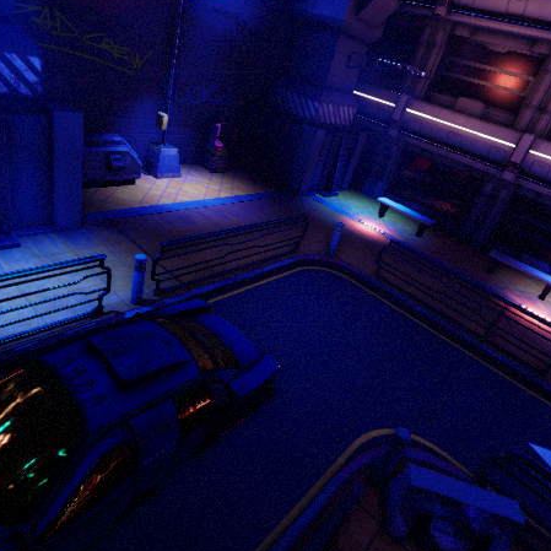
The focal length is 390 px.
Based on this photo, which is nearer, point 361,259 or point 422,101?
point 361,259

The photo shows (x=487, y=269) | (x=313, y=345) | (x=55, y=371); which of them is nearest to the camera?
(x=55, y=371)

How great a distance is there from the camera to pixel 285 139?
15918mm

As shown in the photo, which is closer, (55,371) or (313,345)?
(55,371)

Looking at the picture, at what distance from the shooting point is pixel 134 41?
39.5 feet

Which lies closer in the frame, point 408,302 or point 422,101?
point 408,302

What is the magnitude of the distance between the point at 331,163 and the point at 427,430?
12308mm

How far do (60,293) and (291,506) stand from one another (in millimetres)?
5563

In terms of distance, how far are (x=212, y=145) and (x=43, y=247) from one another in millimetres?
8403

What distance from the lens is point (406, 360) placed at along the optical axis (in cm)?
891

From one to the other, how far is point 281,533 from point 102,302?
16.7 feet

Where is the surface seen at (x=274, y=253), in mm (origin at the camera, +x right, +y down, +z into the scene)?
(-29, -658, 11283)

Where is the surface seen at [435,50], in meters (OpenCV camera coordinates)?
(6.57, -9.26, 15.68)

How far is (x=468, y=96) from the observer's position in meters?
15.7

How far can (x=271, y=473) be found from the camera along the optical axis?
5.81 metres

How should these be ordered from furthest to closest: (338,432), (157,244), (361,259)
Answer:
(361,259) → (157,244) → (338,432)

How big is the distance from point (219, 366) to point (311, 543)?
2.22 metres

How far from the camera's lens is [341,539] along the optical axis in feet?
16.6

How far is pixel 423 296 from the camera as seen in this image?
37.3 ft

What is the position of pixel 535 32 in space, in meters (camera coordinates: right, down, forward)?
(9.00, -8.42, 13.08)

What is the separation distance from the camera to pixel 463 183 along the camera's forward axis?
16.6 m

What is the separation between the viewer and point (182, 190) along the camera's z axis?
13507mm

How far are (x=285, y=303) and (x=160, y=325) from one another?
4639 mm
